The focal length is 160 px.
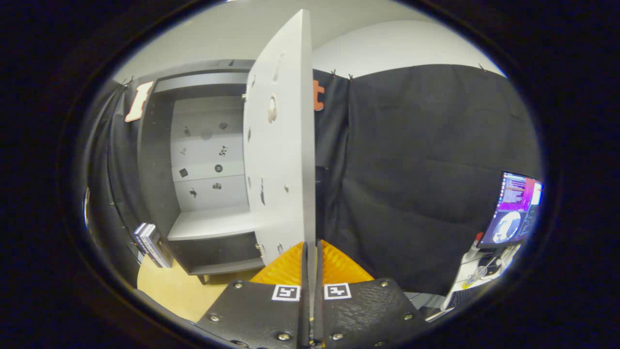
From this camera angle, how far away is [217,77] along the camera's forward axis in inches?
14.33

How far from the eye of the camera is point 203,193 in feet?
2.02

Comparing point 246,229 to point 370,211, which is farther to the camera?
point 370,211

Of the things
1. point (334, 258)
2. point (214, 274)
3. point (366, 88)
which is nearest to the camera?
point (334, 258)

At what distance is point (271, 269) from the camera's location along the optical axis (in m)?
0.09

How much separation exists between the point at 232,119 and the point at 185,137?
25.3 cm

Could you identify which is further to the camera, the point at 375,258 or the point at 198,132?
the point at 375,258

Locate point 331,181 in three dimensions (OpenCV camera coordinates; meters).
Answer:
(0.119, 0.001, 1.074)

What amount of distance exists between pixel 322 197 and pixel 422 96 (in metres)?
0.95

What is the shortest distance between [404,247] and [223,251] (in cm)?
96.8

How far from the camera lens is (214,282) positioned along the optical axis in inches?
17.66

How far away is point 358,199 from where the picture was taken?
1.00 metres

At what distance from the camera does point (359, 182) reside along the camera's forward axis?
1.00 meters

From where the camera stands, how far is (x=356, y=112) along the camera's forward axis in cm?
91.5

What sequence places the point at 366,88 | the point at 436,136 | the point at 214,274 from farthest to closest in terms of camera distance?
1. the point at 366,88
2. the point at 436,136
3. the point at 214,274

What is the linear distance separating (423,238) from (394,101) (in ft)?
2.85

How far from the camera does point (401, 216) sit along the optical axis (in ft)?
2.52

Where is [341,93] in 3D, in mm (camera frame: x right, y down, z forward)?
(180, -661, 895)

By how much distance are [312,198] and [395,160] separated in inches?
30.70

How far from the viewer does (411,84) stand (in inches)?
22.09

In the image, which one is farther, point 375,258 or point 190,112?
point 375,258

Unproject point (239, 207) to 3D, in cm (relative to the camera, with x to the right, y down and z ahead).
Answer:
(-34.7, 14.0, 67.1)

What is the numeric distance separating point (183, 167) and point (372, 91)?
3.662 ft
